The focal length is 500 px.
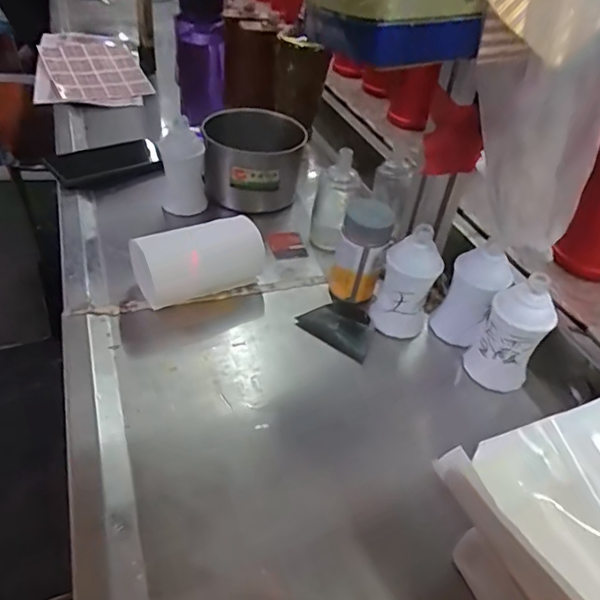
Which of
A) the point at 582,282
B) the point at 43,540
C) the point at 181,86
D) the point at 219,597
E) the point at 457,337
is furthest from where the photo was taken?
the point at 43,540

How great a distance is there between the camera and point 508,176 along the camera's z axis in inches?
16.67

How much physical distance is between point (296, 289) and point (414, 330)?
0.142 m

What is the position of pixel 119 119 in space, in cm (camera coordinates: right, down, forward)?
(-34.5, -34.5, 95.5)

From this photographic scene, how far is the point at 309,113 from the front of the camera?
0.877m

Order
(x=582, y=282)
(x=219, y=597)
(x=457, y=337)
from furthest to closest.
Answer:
(x=582, y=282), (x=457, y=337), (x=219, y=597)

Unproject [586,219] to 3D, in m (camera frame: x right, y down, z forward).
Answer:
(0.323, -0.090, 0.577)

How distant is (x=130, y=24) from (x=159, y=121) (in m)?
1.168

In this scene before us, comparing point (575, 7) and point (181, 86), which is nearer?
point (575, 7)

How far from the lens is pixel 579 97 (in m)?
0.355

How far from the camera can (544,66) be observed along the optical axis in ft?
1.178

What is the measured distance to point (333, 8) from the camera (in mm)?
378

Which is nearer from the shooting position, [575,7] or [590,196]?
[575,7]

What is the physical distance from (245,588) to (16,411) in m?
0.882

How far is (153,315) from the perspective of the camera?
0.528 metres

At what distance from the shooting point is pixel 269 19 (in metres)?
0.858

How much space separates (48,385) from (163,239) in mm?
674

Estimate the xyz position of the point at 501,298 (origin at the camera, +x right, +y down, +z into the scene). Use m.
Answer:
(0.188, -0.001, 0.473)

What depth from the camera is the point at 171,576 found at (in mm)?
339

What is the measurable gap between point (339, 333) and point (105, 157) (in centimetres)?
48.0

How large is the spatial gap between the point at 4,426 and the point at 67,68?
2.320 ft

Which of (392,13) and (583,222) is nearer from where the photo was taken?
(392,13)

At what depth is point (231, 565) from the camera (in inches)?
13.89
